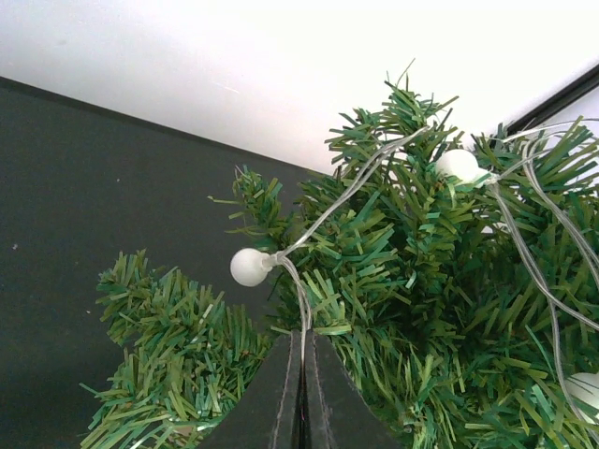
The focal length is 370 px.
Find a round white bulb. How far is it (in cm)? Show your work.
Location: (459, 163)
Endpoints: (440, 157), (479, 171)
Size in pixels = √((479 - 440)² + (171 - 157)²) = 41 px
True size ≈ 1.5 cm
Depth = focal length · true size / size in pixels = 370 · 1.5 / 41 = 13.5 cm
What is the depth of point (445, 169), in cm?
13.6
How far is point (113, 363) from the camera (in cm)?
31.1
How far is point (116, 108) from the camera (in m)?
0.487
